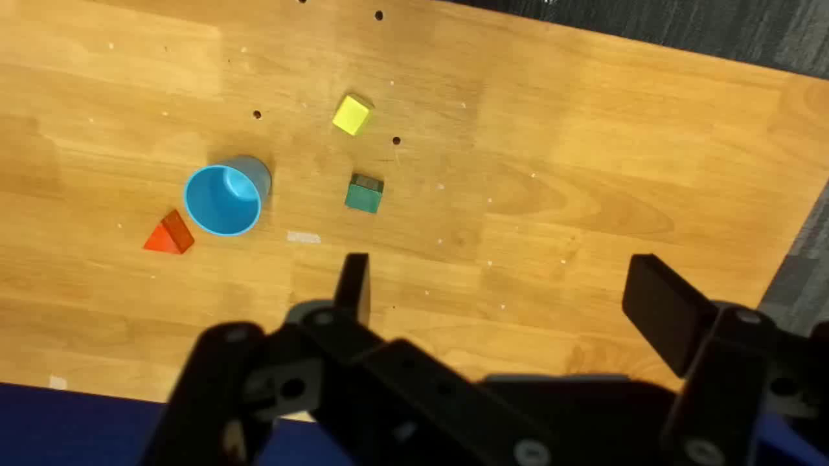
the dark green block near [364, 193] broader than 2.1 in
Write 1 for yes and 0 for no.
0
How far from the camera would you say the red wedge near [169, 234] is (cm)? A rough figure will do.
56 cm
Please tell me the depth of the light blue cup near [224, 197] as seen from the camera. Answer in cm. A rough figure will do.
53 cm
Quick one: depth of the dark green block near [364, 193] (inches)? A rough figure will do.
21 in
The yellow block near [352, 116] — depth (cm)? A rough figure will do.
51 cm
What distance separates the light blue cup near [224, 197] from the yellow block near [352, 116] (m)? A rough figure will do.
0.17 m
